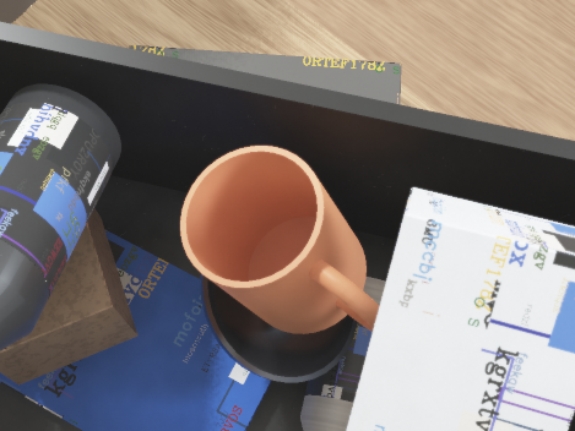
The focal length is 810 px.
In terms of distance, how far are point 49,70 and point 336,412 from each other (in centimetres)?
24.7

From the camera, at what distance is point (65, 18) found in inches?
23.72

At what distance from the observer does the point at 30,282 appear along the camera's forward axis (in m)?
0.37

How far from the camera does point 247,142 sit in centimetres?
45.6

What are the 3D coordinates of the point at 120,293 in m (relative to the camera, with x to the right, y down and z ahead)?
(-0.098, 0.046, 0.472)

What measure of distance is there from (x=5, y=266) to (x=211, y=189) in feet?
0.35

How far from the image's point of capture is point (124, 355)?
50.5cm

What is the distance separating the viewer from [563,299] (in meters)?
0.27

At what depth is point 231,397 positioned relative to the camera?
499 millimetres

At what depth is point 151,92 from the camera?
0.42 meters

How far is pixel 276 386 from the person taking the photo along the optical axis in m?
0.52

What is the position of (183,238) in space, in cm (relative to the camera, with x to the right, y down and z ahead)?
(-5.0, 1.1, 38.6)
